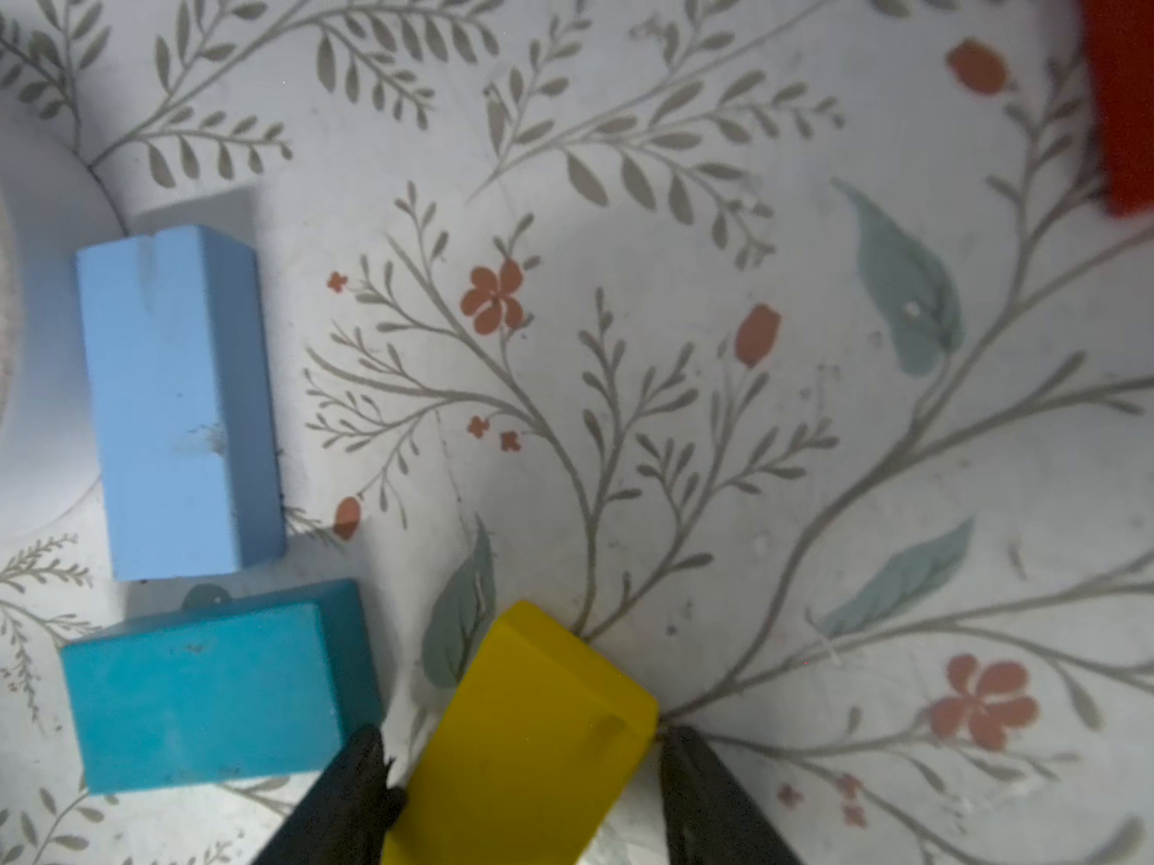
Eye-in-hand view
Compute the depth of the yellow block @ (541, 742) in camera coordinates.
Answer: 0.083 meters
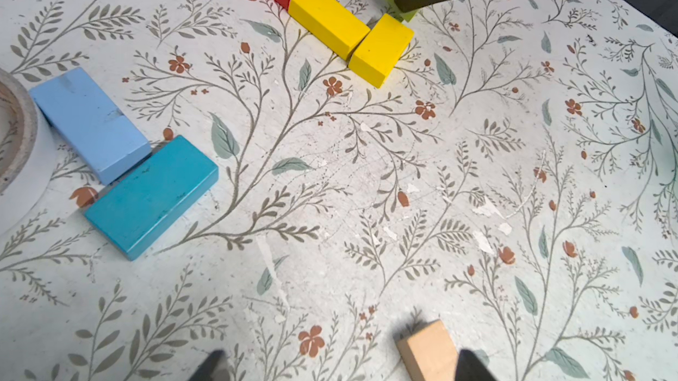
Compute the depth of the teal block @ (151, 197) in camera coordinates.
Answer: 0.184 meters
